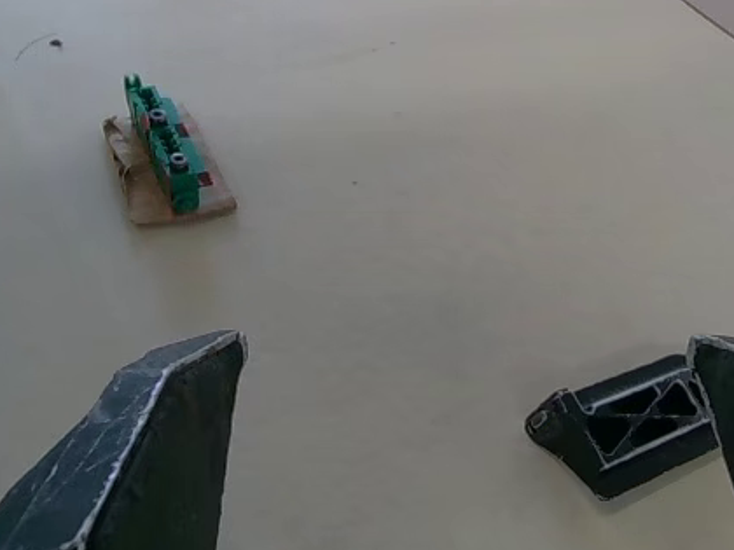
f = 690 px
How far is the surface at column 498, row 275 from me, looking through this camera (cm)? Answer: 21.0
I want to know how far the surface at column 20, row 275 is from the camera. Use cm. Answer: 18.9
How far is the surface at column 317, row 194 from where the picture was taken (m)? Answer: 0.223
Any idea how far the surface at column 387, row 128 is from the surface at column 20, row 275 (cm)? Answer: 12.7
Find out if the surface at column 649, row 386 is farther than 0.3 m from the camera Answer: no
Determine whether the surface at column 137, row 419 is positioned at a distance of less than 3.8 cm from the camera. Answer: no
